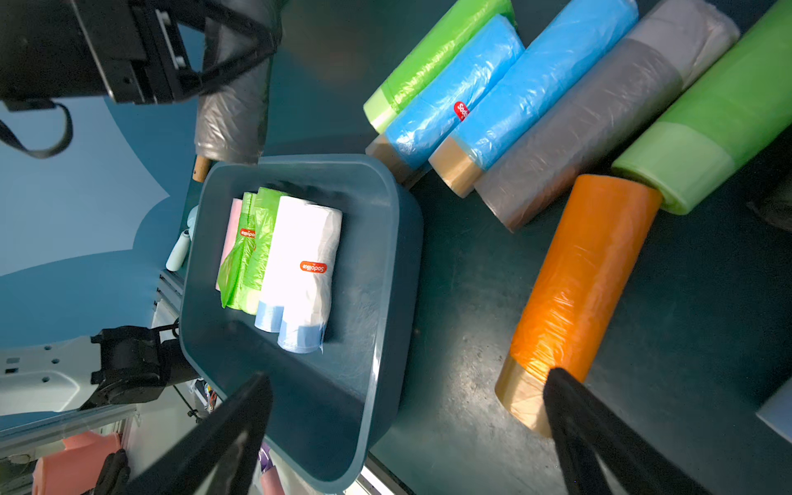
Query: Taking the pink roll at 232,227 as the starting point, is the green roll at 722,116 up or down in the frame?
Result: Up.
Query: Would you say the green roll at 722,116 sits to the left of the claw? Write 1 for yes and 0 for no.
Result: 0
Query: Which side of the frame must the orange roll at 611,208 be shifted toward so it is in line with the gripper?
Result: Left.
